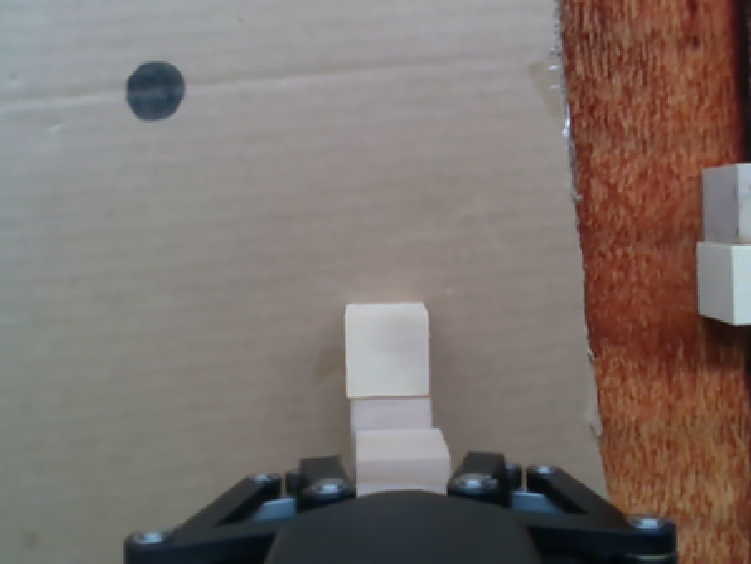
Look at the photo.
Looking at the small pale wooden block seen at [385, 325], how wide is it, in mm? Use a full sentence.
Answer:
The width across the small pale wooden block seen at [385, 325] works out to 29 millimeters.
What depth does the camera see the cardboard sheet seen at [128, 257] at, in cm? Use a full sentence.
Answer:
The range from the camera to the cardboard sheet seen at [128, 257] is 28.7 centimeters.
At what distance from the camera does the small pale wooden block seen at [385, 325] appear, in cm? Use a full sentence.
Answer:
In camera coordinates, the small pale wooden block seen at [385, 325] has a depth of 26.2 centimeters.
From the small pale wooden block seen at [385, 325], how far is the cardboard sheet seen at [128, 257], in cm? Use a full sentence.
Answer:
The actual distance between the small pale wooden block seen at [385, 325] and the cardboard sheet seen at [128, 257] is close to 10.5 centimeters.
